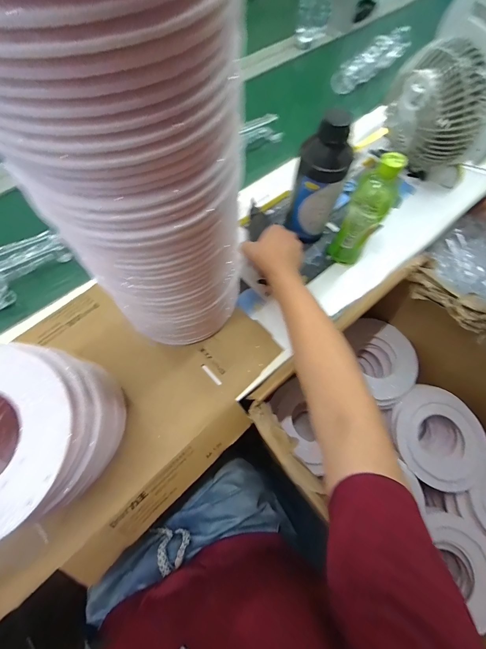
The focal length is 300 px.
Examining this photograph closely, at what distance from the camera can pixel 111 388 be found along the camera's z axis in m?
0.430

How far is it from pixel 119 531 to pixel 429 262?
639mm

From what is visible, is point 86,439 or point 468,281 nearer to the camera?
point 86,439

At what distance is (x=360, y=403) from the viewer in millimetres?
319

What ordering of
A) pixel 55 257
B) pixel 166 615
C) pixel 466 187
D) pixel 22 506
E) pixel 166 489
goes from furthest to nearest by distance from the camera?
1. pixel 466 187
2. pixel 55 257
3. pixel 166 489
4. pixel 166 615
5. pixel 22 506

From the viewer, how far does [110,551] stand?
16.17 inches

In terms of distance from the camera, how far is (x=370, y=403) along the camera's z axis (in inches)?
12.55

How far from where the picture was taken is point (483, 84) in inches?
19.46

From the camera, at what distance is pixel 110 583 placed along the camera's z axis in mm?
471

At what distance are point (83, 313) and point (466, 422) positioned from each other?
0.829 meters

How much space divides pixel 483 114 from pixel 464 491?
708 millimetres

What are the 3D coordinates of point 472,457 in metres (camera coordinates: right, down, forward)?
(0.479, 0.277, 0.630)

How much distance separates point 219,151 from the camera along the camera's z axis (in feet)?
0.991

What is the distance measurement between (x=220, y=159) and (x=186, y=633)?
0.471 m

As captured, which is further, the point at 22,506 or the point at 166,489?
the point at 166,489

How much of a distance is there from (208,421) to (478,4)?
2.559 feet

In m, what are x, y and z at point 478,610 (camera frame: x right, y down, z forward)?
(0.438, 0.531, 0.561)

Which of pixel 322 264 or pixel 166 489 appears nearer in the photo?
pixel 166 489

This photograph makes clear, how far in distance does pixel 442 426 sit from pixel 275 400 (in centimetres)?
40.7

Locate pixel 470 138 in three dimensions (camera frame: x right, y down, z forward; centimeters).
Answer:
(42.0, -34.4, 55.9)

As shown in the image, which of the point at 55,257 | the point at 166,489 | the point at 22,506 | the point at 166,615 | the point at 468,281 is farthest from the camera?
the point at 468,281

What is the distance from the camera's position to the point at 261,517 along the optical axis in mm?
526

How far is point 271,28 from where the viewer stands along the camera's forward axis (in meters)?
1.090
